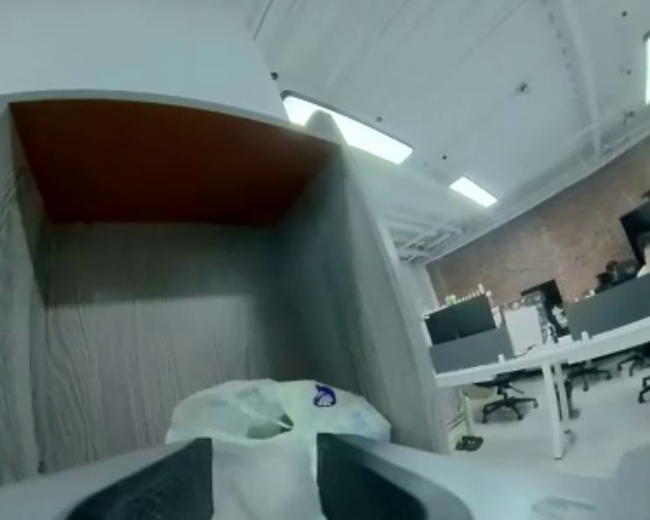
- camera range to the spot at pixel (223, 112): 6.5 in
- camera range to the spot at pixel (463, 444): 84.6 in
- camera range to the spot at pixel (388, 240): 8.0 in
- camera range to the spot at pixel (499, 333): 71.7 in
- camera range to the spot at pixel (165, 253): 8.6 in
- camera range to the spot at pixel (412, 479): 2.5 in
